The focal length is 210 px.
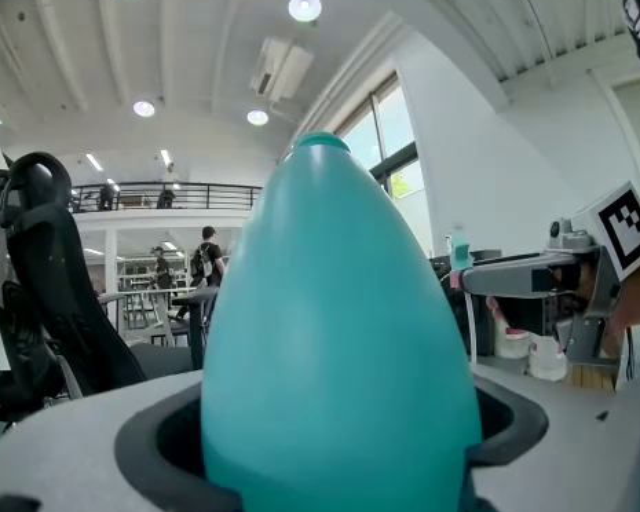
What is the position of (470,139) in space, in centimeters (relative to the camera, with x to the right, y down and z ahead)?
(170.6, -139.4, 189.1)

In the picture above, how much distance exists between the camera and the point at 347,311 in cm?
8.0

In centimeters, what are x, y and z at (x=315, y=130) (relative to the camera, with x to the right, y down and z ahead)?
(-15.8, -330.9, 503.4)

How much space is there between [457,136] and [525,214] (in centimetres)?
122.8

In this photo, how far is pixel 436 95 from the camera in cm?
214.7

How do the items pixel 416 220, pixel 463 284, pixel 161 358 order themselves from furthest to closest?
pixel 416 220 → pixel 161 358 → pixel 463 284

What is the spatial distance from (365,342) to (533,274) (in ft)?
0.524

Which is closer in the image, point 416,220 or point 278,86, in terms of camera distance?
point 416,220

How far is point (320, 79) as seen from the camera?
4111mm

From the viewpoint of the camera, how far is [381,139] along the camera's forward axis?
3590mm

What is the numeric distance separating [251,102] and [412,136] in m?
4.497

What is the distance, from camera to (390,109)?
3.389 meters

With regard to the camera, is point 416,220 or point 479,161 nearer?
point 479,161

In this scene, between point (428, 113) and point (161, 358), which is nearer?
point (161, 358)

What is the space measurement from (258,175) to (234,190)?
85.8 centimetres

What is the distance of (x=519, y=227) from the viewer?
1540mm

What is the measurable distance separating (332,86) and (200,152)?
401.7 cm

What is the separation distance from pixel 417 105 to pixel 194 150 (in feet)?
18.894

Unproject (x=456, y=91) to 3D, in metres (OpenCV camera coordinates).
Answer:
(1.636, -2.106, 1.895)

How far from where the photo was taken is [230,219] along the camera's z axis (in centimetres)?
562.1

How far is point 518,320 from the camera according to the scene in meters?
0.170

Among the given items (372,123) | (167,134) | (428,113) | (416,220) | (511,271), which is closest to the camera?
(511,271)

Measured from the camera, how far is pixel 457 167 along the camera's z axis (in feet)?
6.855
